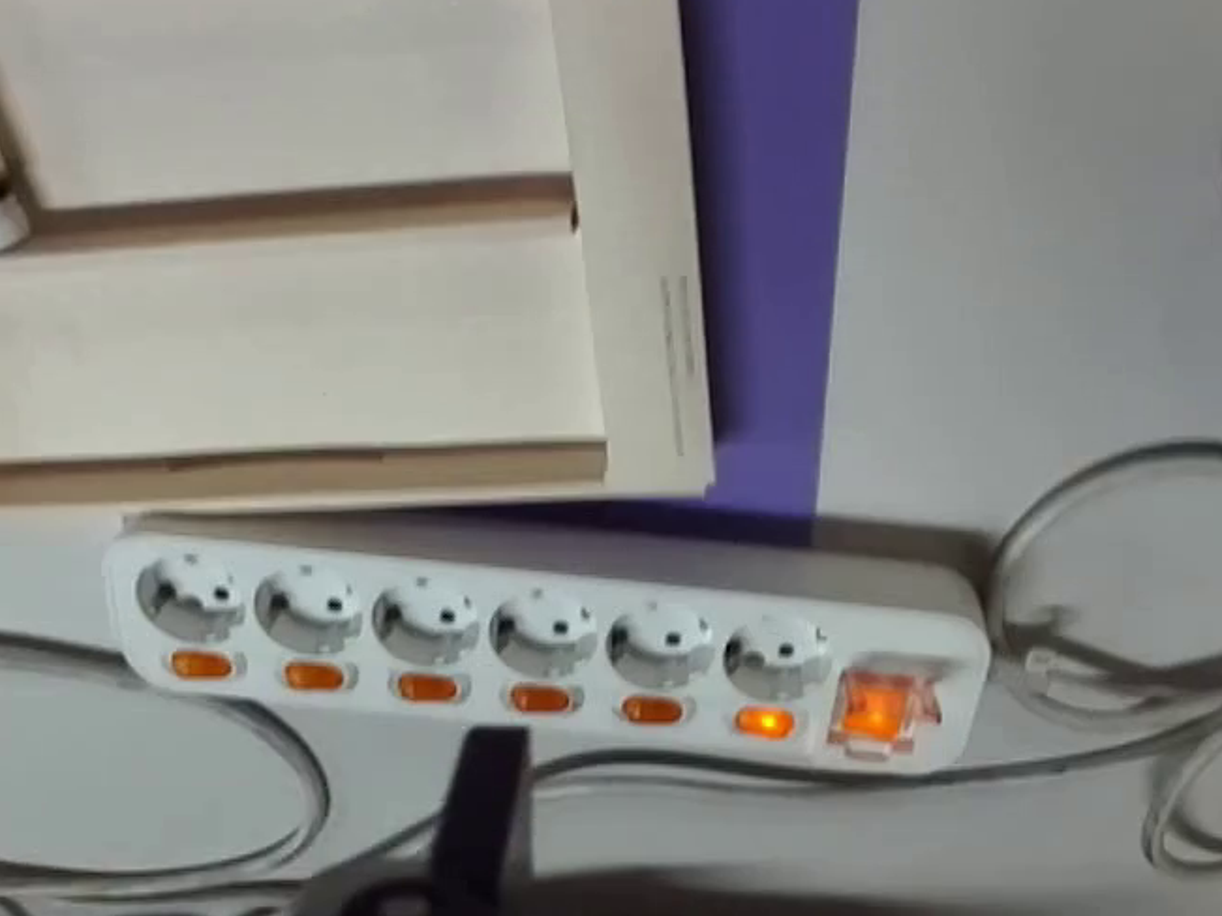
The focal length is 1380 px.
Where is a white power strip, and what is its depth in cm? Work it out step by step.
Position in the image: (704, 646)
Endpoints: (105, 580), (986, 678)
Size in the image = √((986 − 105)² + (678 − 580)²) = 886 px
Actual size ≈ 31.4 cm
Distance from the camera = focal length × actual size ÷ size in the image = 1380 × 31.4 ÷ 886 = 48.9 cm
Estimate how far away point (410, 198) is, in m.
0.435
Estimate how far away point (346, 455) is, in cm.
48.8
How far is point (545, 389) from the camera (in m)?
0.470
